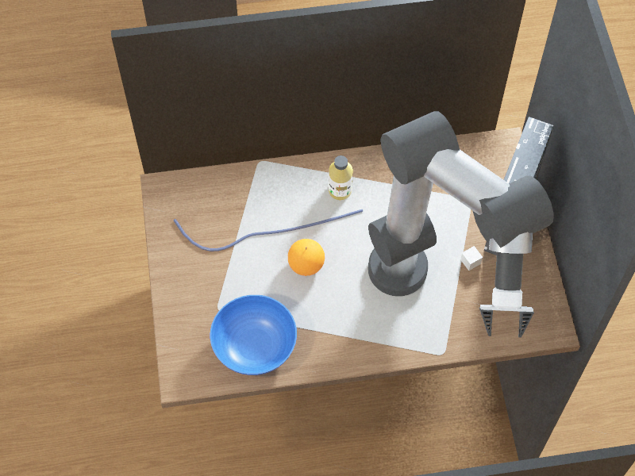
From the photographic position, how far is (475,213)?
2.208m

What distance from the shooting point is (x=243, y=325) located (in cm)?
261.6

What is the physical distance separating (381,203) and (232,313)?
443 mm

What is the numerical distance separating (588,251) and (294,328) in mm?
635

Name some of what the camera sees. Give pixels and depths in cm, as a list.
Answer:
- bowl [253,335]: 260.8 cm
- cube [471,258]: 266.6 cm

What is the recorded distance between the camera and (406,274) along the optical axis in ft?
8.616

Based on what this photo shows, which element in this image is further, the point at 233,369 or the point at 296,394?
the point at 296,394

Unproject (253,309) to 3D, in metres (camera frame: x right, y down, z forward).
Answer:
(-0.139, 0.156, 2.614)

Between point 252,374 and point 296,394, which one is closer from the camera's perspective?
point 252,374

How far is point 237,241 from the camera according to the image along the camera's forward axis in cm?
271.6

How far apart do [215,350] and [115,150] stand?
1548 millimetres

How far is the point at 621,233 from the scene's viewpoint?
2268 millimetres

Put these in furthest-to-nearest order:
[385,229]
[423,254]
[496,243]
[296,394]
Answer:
[296,394]
[423,254]
[385,229]
[496,243]

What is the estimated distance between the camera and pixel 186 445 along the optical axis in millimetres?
3451

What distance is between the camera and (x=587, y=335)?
257.7 centimetres

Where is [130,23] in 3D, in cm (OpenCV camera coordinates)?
(-65.0, -74.7, 417.7)

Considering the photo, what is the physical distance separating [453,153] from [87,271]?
183.4cm

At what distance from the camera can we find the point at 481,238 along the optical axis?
8.950ft
